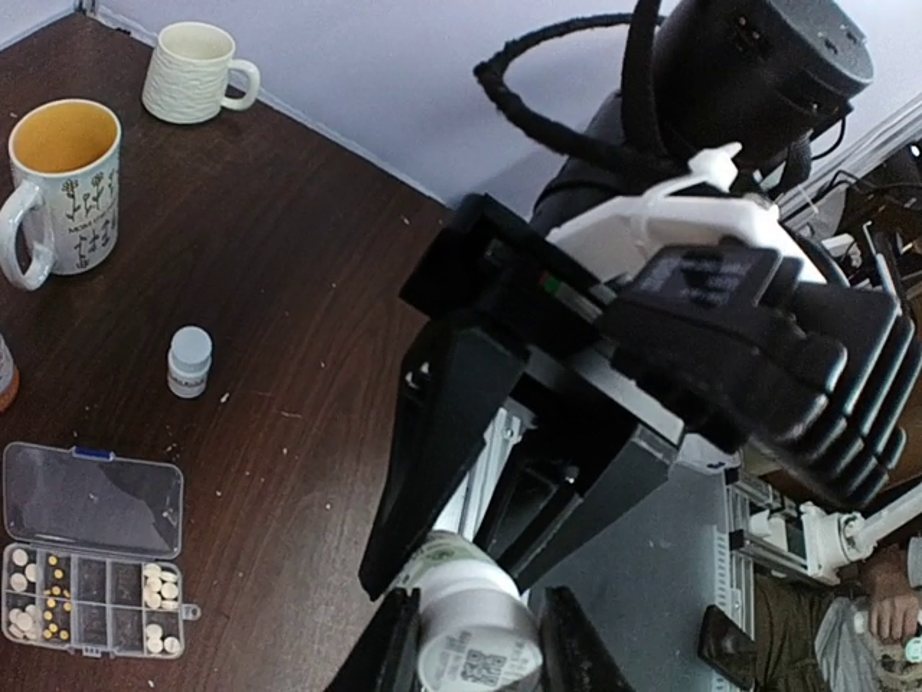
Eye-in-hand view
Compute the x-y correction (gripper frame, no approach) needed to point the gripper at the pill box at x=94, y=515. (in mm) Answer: 264 millimetres to the left, 114 millimetres down
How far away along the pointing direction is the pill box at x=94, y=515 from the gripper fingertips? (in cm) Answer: Roughly 12.0 centimetres
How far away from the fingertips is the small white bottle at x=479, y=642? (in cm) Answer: Roughly 1.4 centimetres
